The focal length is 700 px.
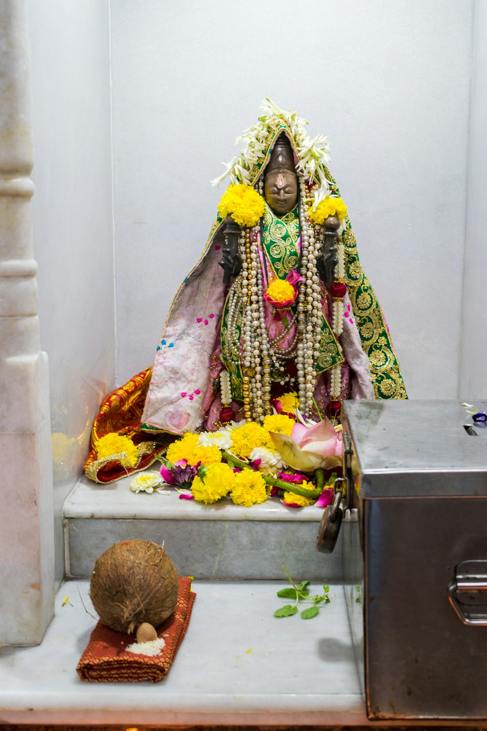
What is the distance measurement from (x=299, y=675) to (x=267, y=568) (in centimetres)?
52

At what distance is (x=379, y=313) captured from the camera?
9.35 feet

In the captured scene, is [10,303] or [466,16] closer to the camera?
[10,303]

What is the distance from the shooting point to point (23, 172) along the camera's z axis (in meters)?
1.75

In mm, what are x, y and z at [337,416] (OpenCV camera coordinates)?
(375, 204, 2811)

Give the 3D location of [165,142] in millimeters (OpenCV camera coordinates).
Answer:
(-360, -1034, 3258)

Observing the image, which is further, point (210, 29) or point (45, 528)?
point (210, 29)

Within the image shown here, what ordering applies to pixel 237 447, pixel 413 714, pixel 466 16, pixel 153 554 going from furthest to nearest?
1. pixel 466 16
2. pixel 237 447
3. pixel 153 554
4. pixel 413 714

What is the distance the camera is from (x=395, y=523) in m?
1.48

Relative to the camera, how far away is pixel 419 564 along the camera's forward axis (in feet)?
4.86

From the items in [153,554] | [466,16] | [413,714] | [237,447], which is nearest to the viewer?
[413,714]

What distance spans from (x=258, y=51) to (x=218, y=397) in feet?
5.19

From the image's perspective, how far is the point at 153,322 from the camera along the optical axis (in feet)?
11.2

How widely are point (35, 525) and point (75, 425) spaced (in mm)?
657

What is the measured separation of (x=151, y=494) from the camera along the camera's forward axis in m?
2.39

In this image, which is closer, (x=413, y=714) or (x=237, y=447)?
(x=413, y=714)

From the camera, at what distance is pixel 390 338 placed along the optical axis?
2.87 m

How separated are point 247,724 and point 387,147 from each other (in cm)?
253

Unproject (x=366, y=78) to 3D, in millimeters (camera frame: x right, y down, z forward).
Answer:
(560, -1300, 3184)

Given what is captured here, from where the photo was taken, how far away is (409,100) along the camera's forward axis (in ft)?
10.5

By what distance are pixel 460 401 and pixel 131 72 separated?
219cm

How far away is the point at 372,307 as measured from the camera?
283 centimetres

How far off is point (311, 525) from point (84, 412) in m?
0.96
